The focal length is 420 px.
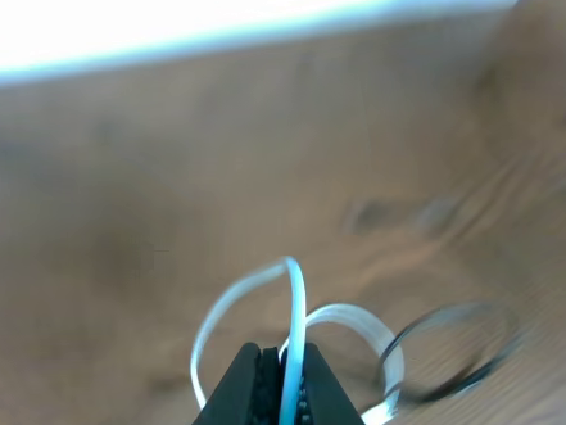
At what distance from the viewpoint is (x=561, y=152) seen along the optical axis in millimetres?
596

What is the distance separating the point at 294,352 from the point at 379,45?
0.602 meters

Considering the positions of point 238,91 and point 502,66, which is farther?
point 502,66

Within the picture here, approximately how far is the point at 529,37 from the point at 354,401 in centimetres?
71.2

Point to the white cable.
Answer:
[297,311]

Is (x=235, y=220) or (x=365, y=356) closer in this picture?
(x=365, y=356)

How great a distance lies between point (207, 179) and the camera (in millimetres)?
418

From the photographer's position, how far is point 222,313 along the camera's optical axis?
0.356 meters

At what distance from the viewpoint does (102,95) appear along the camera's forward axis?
43.5 cm

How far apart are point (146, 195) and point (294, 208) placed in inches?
5.71

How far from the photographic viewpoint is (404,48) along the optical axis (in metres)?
0.622

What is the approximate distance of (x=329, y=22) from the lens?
23.40 inches

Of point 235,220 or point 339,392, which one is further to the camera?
point 235,220

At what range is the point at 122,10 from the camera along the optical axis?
0.424m

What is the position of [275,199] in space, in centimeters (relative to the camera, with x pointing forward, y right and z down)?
(42.7, -0.8, -1.3)

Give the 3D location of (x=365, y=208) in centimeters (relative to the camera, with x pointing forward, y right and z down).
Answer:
(45.2, 8.8, -0.4)

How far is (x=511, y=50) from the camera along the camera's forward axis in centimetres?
69.7

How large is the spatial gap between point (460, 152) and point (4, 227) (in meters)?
0.508
